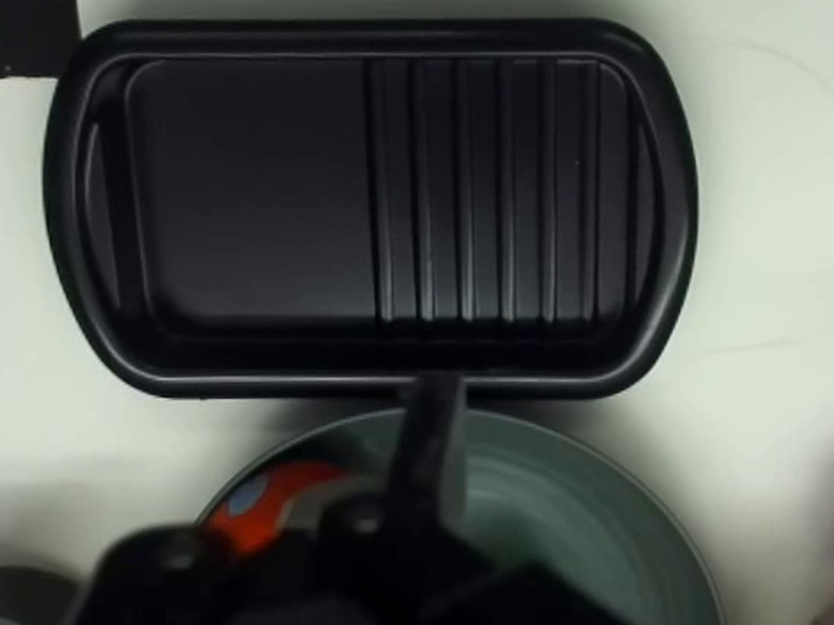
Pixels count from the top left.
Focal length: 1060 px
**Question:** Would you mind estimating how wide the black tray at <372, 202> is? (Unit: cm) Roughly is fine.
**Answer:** About 15 cm across.

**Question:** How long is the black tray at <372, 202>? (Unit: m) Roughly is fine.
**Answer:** I'd guess 0.26 m.

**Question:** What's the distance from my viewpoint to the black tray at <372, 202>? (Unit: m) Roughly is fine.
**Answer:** I'd estimate 0.44 m.

